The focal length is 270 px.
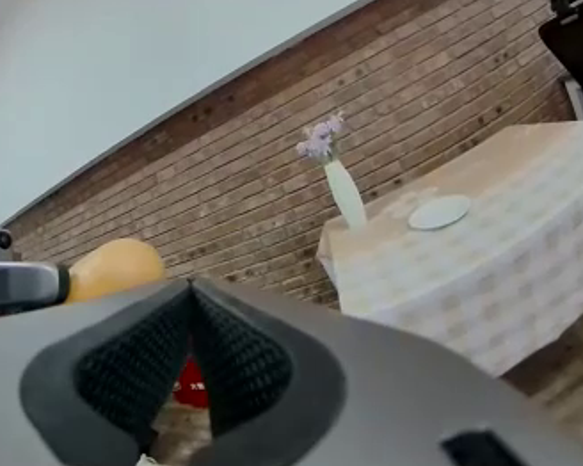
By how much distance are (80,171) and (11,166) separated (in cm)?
66.9

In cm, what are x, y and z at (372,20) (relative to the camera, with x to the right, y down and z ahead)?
(41.8, -84.9, 96.4)

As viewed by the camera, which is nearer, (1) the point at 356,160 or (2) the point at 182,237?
(1) the point at 356,160

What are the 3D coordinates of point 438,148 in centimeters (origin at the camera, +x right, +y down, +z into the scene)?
(63.6, -31.3, 112.9)

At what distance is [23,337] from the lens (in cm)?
4.7

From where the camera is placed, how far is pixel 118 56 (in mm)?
877

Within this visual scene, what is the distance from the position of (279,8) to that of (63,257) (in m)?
1.966

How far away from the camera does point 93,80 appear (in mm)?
917

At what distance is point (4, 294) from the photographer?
0.113m

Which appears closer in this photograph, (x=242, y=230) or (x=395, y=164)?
(x=395, y=164)

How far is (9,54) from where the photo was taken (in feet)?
2.713

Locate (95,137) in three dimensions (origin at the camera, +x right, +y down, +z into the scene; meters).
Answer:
(-0.951, -0.432, 1.022)

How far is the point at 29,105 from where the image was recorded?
0.956 metres

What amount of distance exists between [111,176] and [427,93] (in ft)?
5.272

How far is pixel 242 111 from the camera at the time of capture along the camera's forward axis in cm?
109.9

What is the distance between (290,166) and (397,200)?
45.7 centimetres

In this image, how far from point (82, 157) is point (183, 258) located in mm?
769

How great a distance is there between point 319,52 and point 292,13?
0.214m

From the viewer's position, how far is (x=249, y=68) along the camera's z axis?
96.8 cm

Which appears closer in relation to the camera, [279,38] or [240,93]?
[279,38]

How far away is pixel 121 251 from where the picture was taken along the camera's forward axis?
0.152 metres
